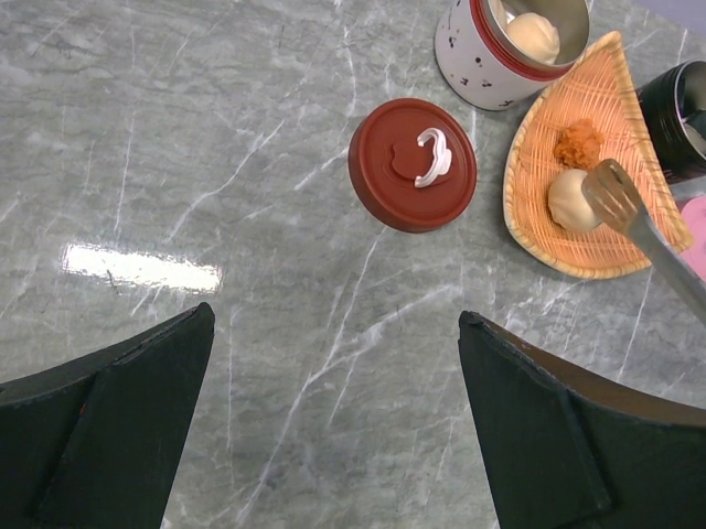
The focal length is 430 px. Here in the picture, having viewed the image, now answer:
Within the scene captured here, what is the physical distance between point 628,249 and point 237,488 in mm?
419

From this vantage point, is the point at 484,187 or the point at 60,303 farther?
the point at 484,187

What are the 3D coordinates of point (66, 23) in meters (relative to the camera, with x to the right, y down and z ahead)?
(-0.201, -0.172, 0.302)

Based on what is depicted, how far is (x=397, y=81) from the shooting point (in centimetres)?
38.9

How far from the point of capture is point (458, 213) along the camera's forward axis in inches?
14.61

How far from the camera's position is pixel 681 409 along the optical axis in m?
0.068

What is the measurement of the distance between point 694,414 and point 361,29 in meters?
0.399

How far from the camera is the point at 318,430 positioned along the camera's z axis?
32.3 centimetres

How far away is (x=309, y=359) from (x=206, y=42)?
0.259 metres

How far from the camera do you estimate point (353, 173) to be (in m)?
0.354

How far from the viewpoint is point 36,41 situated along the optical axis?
29.4 cm

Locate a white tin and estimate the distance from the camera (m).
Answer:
(485, 66), 0.359 m

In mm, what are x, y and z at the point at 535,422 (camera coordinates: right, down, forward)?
(37, 31, 87)

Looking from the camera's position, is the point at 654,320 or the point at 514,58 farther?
the point at 654,320

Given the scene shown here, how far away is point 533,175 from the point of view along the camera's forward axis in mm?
412

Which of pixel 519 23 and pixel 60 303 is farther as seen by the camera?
pixel 519 23

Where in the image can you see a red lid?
(414,164)

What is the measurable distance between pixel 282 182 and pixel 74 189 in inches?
5.65

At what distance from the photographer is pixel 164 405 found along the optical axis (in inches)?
4.45
